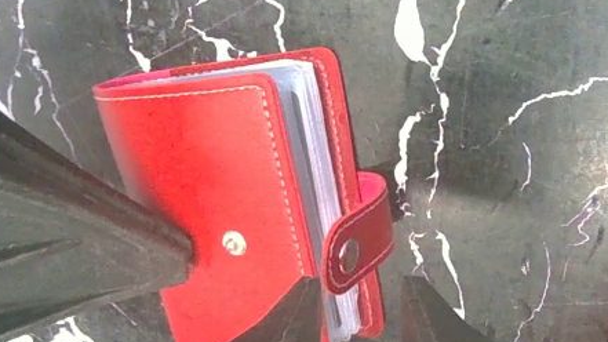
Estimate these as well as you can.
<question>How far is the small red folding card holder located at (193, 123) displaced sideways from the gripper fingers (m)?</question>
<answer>Left by 0.042 m</answer>
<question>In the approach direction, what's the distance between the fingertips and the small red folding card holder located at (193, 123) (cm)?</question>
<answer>4.8 cm</answer>
